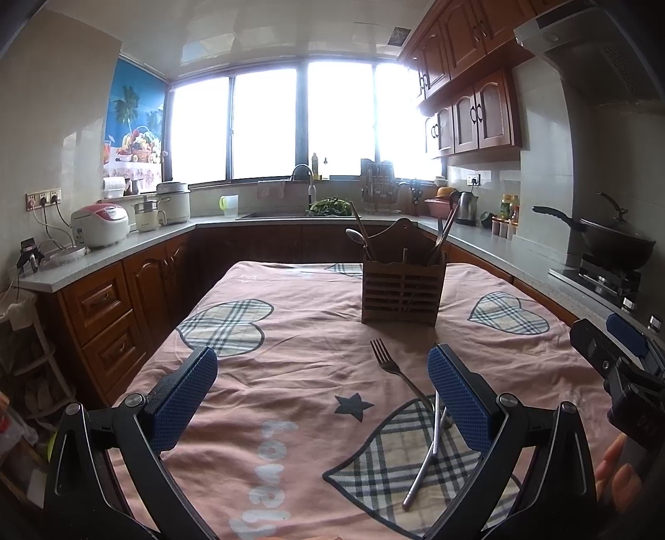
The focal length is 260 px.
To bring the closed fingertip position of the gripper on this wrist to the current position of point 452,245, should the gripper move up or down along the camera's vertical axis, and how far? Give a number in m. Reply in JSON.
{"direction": "up", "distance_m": 0.157}

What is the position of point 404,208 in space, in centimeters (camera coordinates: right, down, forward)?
(64.8, -49.3, 186.4)

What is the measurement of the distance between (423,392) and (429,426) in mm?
54

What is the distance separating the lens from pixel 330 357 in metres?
0.360

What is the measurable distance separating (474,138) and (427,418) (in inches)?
57.80

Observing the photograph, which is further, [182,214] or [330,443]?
[182,214]

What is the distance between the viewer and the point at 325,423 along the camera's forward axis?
0.792 feet

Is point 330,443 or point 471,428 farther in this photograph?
point 330,443

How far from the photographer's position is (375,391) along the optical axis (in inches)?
11.35

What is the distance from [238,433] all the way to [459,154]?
177.6 centimetres

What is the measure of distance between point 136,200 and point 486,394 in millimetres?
2028

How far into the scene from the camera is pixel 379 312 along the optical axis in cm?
45.3

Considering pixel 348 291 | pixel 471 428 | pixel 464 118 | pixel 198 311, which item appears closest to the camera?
pixel 471 428

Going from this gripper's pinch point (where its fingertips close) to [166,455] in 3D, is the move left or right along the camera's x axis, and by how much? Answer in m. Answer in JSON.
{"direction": "left", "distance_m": 0.154}

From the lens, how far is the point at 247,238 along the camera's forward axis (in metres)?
1.548

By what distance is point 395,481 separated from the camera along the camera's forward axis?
0.168 meters

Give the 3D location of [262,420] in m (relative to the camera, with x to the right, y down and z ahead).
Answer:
(-0.063, 0.161, 0.242)

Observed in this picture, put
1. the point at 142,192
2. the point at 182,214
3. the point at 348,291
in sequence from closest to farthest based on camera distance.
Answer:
the point at 348,291
the point at 182,214
the point at 142,192

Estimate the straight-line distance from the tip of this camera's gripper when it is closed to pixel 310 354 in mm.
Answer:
249

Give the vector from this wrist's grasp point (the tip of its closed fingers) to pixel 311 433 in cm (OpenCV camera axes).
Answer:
(-0.9, 13.2, 9.8)

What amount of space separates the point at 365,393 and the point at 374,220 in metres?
1.346

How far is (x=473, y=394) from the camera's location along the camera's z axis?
0.217 ft

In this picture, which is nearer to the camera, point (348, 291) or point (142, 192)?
point (348, 291)

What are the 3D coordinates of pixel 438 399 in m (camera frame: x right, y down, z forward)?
(0.142, 0.153, 0.259)

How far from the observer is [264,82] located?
1876 mm

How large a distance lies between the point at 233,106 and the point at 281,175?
0.868m

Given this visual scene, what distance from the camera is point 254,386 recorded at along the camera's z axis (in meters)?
0.293
